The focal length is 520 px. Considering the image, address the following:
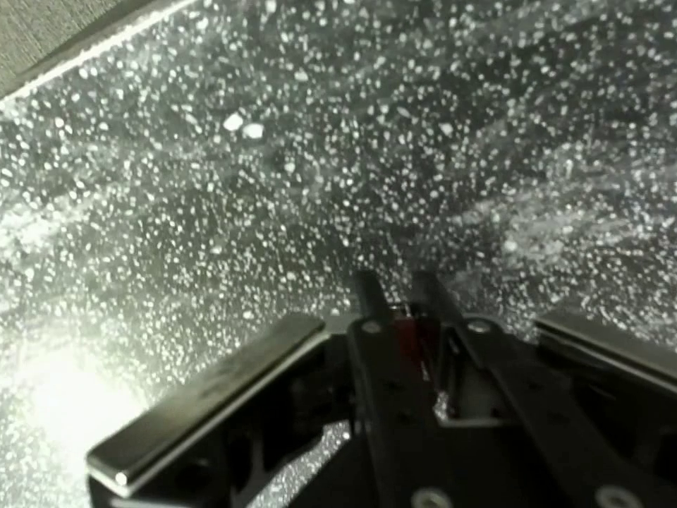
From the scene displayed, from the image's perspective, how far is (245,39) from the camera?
15.1 centimetres

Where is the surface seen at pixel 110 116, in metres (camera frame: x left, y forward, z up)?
(0.071, 0.158, 0.043)

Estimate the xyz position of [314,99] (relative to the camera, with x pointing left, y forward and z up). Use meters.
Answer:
(0.008, 0.163, 0.049)

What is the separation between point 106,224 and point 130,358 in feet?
0.220

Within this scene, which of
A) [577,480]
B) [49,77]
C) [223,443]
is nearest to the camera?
[577,480]

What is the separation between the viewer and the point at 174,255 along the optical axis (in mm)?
189

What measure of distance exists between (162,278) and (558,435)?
0.151 metres

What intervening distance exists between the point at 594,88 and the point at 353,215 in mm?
87

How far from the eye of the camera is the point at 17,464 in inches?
9.86

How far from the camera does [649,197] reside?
19.6 cm

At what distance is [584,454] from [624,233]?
0.480 ft

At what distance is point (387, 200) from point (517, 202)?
0.048m

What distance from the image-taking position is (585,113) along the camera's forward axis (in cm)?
17.5

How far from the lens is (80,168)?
0.546ft

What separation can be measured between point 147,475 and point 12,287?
14.3 cm

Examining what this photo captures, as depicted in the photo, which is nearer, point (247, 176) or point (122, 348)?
point (247, 176)

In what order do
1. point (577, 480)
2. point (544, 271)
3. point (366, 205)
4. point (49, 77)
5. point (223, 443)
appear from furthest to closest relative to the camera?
point (544, 271) > point (366, 205) > point (49, 77) > point (223, 443) > point (577, 480)

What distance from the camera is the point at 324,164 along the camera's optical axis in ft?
0.574

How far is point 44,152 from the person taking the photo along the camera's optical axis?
0.531 ft

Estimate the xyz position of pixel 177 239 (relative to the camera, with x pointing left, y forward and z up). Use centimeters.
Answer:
(5.9, 18.5, 0.5)

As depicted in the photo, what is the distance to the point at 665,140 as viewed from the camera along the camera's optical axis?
0.602 ft

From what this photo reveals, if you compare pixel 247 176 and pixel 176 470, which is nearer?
pixel 176 470
